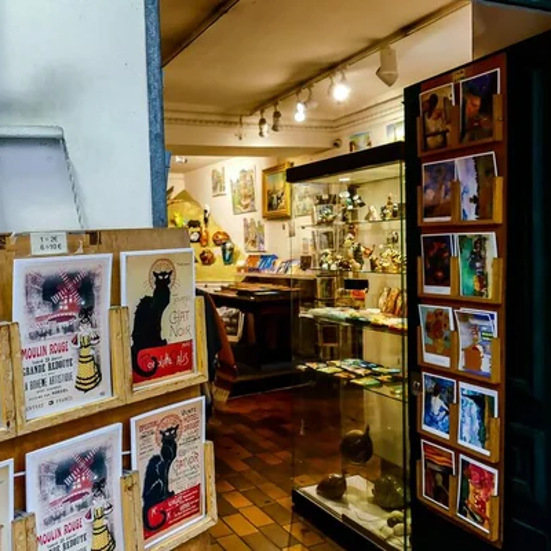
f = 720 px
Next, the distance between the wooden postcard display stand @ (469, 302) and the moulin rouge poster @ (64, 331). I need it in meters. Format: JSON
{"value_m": 1.26}
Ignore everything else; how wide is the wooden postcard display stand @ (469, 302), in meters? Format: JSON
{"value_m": 0.22}
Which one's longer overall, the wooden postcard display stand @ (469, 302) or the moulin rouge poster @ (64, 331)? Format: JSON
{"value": "wooden postcard display stand"}
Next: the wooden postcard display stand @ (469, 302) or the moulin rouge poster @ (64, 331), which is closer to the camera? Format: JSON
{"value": "moulin rouge poster"}
